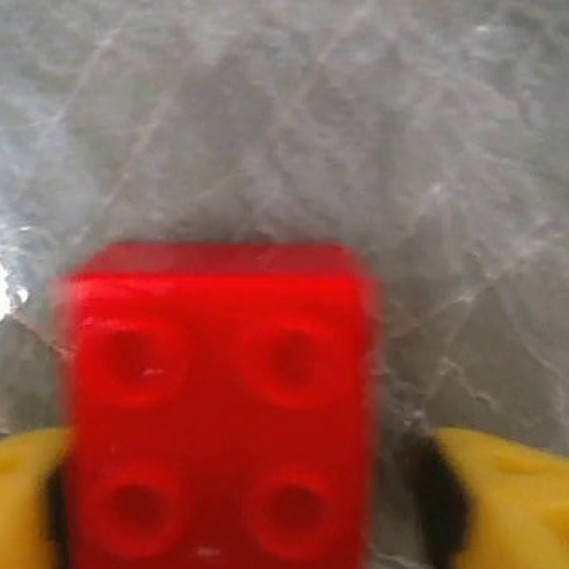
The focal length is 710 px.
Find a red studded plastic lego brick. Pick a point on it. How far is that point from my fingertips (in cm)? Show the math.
Where the fingertips would meet: pixel (254, 461), depth ~ 9.3 cm
Red studded plastic lego brick: pixel (218, 481), depth ~ 7.2 cm
Forward = object depth - fingertip depth = 7.2 - 9.3 = -2.1 cm
Right of the fingertips ~ -0.4 cm
Down from the fingertips ~ -0.6 cm
Distance = sqrt(forward**2 + right**2 + down**2) = sqrt((-2.1)**2 + (-0.4)**2 + (-0.6)**2) = 2.2 cm
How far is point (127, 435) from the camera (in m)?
0.07
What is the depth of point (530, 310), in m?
0.09
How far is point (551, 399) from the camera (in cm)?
9.2
